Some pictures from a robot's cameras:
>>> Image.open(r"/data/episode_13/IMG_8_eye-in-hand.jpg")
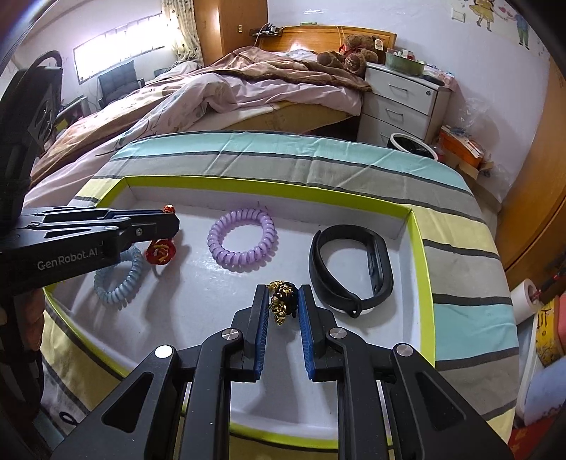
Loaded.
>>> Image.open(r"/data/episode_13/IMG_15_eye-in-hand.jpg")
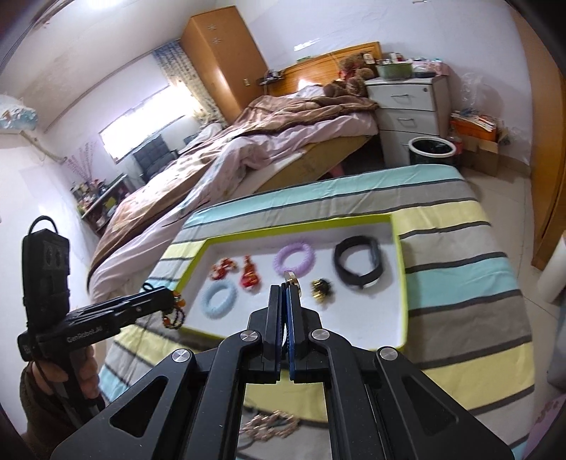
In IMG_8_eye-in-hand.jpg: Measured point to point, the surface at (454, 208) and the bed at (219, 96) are 75.1 centimeters apart.
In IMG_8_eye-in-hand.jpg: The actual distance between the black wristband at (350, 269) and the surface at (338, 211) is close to 4.4 centimeters.
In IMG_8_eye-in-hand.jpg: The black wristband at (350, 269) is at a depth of 14.6 centimeters.
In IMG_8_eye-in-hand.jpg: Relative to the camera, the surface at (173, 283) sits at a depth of 14.1 centimeters.
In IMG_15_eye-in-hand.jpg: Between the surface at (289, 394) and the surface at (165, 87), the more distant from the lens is the surface at (165, 87).
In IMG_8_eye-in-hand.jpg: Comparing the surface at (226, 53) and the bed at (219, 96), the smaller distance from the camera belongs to the bed at (219, 96).
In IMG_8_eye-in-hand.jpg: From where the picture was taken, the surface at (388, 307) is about 12.7 centimeters away.
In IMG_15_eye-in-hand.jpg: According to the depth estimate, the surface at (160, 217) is 80.3 centimeters from the camera.
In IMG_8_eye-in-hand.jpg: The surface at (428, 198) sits 19.5 centimeters from the camera.
